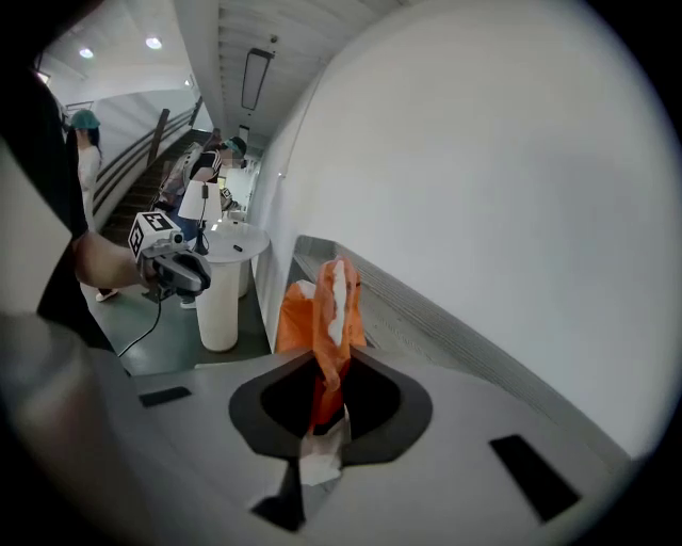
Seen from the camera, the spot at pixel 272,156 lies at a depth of 204.1 cm.
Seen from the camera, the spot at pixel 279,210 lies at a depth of 115.7 cm.
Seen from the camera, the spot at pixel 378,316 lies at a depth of 26.1 cm.
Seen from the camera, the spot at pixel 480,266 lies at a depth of 19.8 cm.
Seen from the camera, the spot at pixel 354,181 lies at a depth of 45.7 cm.
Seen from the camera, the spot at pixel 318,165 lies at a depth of 68.4 cm.
